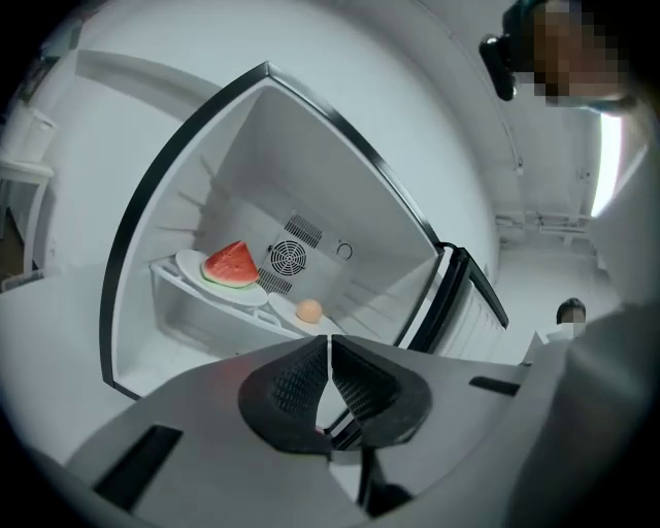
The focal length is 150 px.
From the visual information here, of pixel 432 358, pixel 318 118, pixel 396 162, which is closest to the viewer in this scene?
pixel 432 358

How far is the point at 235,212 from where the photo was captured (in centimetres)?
28.7

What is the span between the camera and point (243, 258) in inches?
8.61

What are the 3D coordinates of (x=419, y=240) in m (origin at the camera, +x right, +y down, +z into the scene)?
(0.158, -0.035, 0.246)

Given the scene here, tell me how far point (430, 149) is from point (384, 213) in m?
1.03

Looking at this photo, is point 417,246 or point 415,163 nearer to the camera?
point 417,246

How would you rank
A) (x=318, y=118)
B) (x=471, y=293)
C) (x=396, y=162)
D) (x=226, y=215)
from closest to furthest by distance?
(x=318, y=118), (x=471, y=293), (x=226, y=215), (x=396, y=162)

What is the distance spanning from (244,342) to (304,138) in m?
0.43

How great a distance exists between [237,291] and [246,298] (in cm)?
2.4

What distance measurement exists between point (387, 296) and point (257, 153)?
36.5 cm

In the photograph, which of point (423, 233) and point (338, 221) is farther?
point (338, 221)

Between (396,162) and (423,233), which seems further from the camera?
(396,162)

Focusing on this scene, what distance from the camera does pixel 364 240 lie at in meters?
0.38

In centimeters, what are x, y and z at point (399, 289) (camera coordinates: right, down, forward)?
(14.0, 5.5, 28.6)

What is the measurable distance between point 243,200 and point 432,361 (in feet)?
1.20

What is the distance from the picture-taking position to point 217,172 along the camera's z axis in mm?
160

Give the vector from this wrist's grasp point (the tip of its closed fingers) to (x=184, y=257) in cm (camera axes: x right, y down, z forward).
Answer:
(-20.3, -5.9, 5.7)

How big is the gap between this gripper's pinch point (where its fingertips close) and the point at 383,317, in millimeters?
207

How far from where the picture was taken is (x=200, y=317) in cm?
28.1

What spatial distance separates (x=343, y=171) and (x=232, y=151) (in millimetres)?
149

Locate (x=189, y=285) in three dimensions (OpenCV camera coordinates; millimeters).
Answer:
(-157, 27, 142)

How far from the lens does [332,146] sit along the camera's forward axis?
16.1 centimetres

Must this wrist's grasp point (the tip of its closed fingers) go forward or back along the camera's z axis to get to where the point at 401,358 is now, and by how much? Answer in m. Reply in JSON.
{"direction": "back", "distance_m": 0.042}

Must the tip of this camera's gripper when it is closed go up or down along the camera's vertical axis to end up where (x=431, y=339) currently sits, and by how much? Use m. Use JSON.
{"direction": "down", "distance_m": 0.073}

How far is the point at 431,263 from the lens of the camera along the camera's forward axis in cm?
26.1

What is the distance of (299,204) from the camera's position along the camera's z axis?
34.3 cm

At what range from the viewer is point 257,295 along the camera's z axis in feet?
0.75
